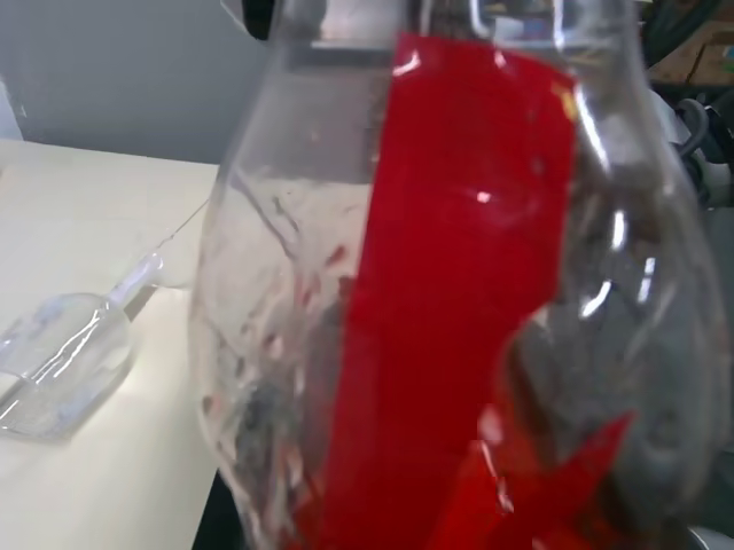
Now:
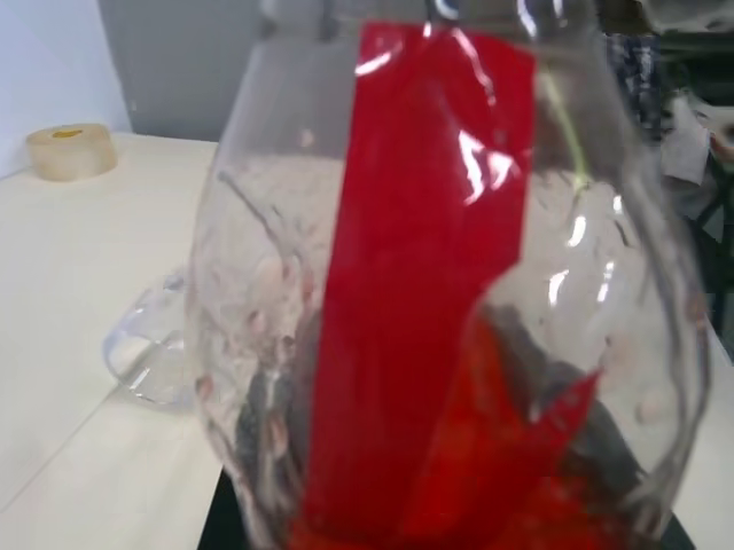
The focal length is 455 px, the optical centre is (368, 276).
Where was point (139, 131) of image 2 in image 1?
[31, 138]
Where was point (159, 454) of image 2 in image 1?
[23, 490]
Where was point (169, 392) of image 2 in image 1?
[40, 424]
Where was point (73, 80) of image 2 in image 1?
out of view
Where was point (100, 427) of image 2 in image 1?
out of view
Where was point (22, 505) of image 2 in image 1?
out of view
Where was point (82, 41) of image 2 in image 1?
out of view
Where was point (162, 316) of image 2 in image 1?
[38, 346]
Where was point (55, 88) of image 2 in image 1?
out of view
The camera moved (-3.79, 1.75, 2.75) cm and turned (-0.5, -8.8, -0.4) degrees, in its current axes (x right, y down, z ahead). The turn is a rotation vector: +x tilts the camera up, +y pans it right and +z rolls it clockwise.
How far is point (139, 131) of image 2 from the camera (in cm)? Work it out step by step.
In image 1: (31, 138)
Lens distortion: small
Without the rotation = (31, 138) rotated by (0.5, 8.8, 0.4) degrees = (129, 145)
Disparity in y = 145 − 131 = 14 px
Pixels from centre = 145 − 276 = -131 px
Depth = (focal length × move down − pixels from centre × move ahead) / disparity = (455 × 1.75 − (-131) × 2.75) / 14 = (796.25 − (-360.25)) / 14 = 1156.5 / 14 = 82.6 cm
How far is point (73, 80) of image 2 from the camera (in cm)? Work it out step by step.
In image 1: out of view, so can't triangulate
Depth by eye ≈ 69.6 cm
